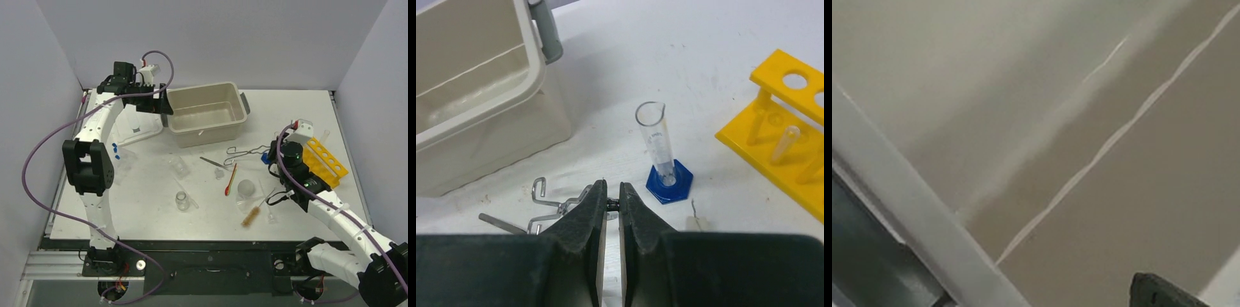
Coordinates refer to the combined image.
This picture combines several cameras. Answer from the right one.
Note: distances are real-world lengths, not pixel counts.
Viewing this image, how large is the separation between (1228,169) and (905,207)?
140mm

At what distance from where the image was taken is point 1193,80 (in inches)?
12.95

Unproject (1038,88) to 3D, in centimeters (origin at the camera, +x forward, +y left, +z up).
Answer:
(34.7, 0.0, 3.2)

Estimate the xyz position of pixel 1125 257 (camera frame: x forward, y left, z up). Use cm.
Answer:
(25.2, -3.2, -3.9)

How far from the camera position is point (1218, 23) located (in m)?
0.367

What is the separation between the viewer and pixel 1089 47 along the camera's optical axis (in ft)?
1.184

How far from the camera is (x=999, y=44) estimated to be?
33.5 centimetres

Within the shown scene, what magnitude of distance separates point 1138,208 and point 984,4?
12.8 centimetres

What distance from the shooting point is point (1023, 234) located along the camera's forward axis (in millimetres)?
316

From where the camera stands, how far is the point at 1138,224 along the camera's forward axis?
26.4 centimetres

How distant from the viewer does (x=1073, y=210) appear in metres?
0.303

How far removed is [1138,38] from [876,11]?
0.479ft

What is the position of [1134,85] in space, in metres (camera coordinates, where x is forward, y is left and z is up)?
(0.356, -0.049, 0.034)

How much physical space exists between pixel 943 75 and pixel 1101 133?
0.082 metres

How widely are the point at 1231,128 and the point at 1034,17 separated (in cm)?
11.7

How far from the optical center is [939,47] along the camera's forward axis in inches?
12.56

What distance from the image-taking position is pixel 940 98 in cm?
32.0
